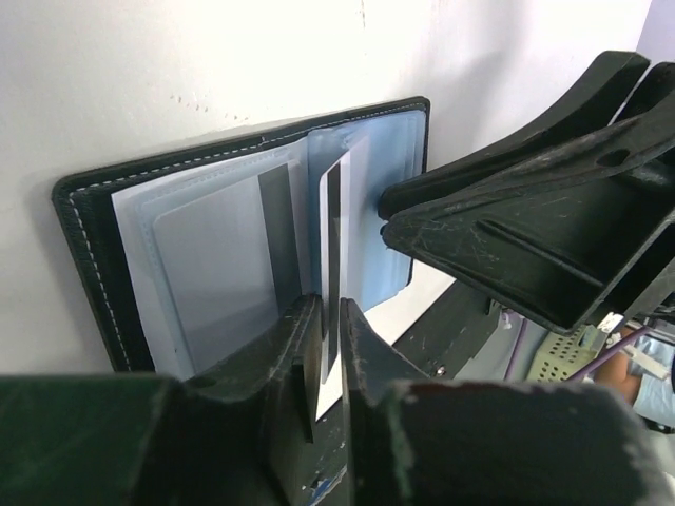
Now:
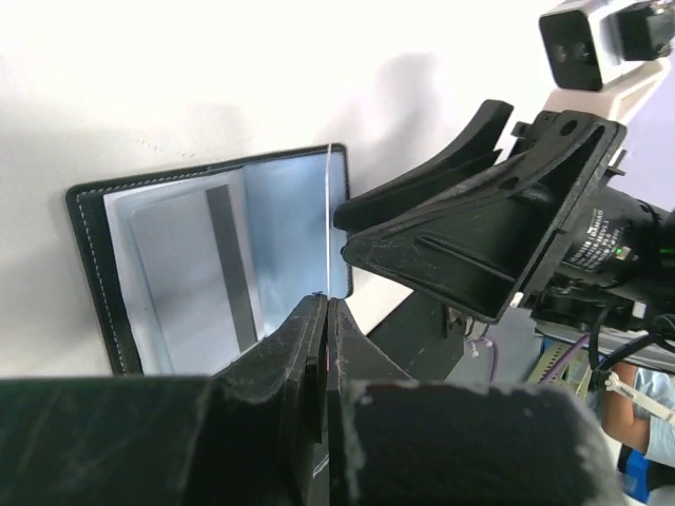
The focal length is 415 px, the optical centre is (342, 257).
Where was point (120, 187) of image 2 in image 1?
[137, 176]
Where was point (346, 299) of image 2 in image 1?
[400, 288]
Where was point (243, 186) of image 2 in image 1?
[305, 163]
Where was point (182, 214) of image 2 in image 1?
[226, 210]
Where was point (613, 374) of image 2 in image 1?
[617, 334]
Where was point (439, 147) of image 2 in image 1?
[523, 100]
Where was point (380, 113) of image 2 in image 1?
[472, 55]
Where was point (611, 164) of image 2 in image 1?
out of view
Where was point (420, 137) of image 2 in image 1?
[507, 88]
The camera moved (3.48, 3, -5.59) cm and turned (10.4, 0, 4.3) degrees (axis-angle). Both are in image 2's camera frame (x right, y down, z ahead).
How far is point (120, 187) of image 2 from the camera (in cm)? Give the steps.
Match in image 1: (137, 176)
Lens distortion: small
Without the rotation = (137, 176) rotated by (-10.4, 0, -4.3) degrees = (138, 268)
Disparity in y = 268 − 187 = 81 px
Pixels from centre = 268 − 257 = 11 px
Depth = (focal length × move down − pixels from centre × move ahead) ÷ disparity = (415 × 3 − 11 × (-5.59)) ÷ 81 = (1245 − (-61.49)) ÷ 81 = 1306.49 ÷ 81 = 16.1 cm
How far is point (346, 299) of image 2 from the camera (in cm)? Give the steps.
Match in image 1: (400, 288)
Lens distortion: small
Without the rotation = (400, 288) rotated by (-10.4, 0, -4.3) degrees = (407, 361)
Disparity in y = 361 − 299 = 62 px
Pixels from centre = 361 − 257 = 104 px
Depth = (focal length × move down − pixels from centre × move ahead) ÷ disparity = (415 × 3 − 104 × (-5.59)) ÷ 62 = (1245 − (-581.36)) ÷ 62 = 1826.36 ÷ 62 = 29.5 cm
